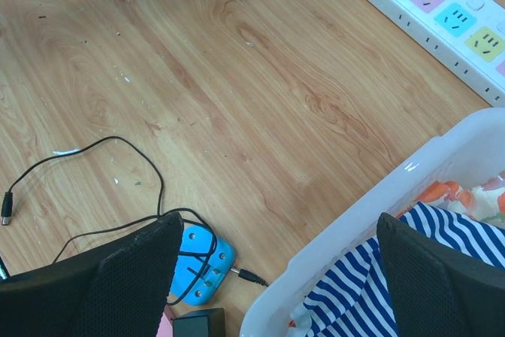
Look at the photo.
Question: If the gripper closed right now aiming at the black plug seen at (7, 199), on which side of the black plug, from the camera's view, would the gripper close, right or left?
Answer: right

Question: To tow the black plug further from the centre of the photo, which side of it should the rope be tied to, left or right?
Answer: left

Question: Relative to the orange-patterned cloth seen at (485, 202), is the camera's pointing error a leftward one?
Answer: yes

